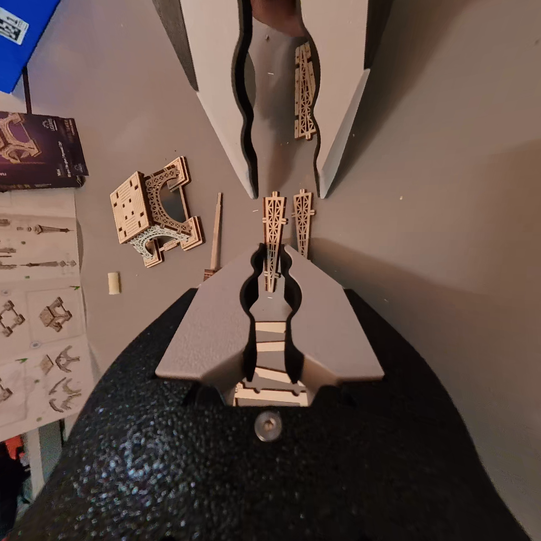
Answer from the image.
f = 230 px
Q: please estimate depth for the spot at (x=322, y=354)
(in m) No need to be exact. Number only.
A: 0.07
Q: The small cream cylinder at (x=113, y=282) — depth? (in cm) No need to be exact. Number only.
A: 26
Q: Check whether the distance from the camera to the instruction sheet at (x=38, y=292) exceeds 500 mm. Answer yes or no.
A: no
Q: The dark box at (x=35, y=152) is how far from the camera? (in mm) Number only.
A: 274
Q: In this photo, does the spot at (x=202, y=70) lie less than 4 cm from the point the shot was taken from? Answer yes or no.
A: no
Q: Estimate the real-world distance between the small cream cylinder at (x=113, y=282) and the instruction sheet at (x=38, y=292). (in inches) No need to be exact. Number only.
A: 4
